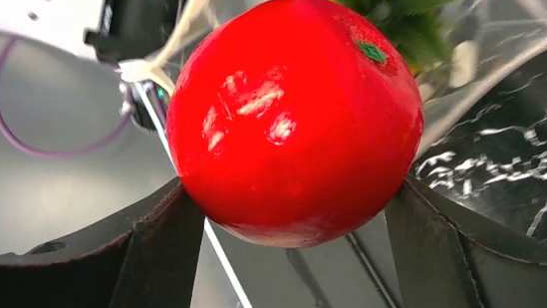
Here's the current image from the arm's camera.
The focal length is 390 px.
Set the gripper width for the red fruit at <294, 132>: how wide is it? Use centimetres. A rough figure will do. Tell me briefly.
The width of the red fruit at <294, 132> is 7 cm.
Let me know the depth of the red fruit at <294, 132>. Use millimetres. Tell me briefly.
In camera coordinates, the red fruit at <294, 132> has a depth of 93 mm.
